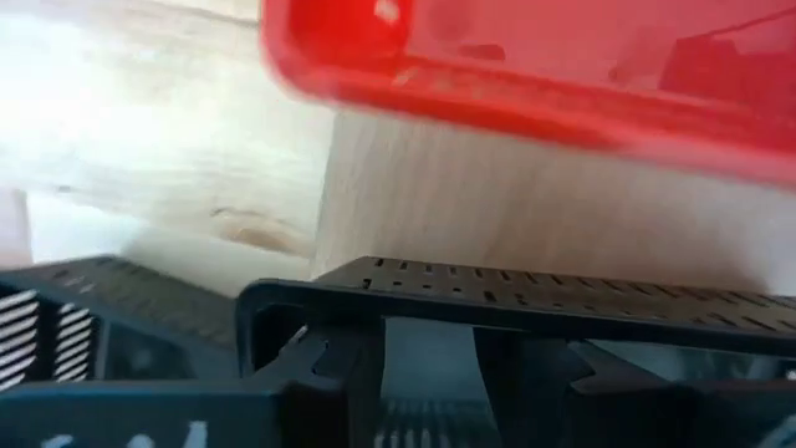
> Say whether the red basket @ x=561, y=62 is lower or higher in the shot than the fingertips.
higher
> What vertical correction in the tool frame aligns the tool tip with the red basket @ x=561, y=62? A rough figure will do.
0.06 meters up
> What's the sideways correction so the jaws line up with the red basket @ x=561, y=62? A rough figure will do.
0.05 meters to the right
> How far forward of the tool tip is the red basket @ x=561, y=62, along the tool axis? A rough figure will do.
0.06 meters
